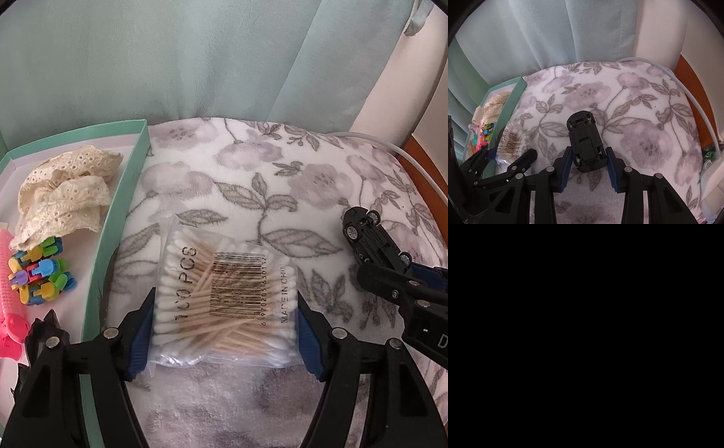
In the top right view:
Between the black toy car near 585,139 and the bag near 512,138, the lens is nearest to the black toy car.
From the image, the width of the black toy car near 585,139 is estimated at three centimetres.
